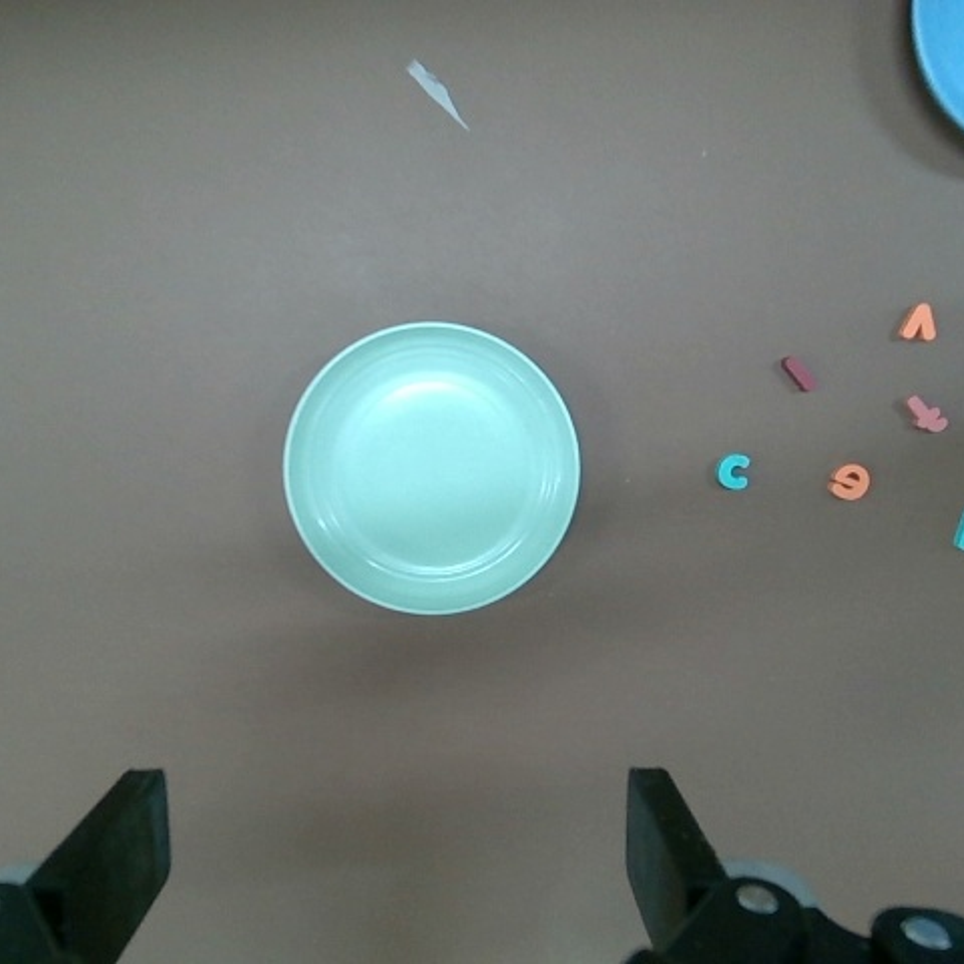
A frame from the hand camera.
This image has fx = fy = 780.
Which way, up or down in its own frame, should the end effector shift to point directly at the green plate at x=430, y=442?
up
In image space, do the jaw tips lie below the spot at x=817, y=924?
no
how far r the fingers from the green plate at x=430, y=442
0.386 meters
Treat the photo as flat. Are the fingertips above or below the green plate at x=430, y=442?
below
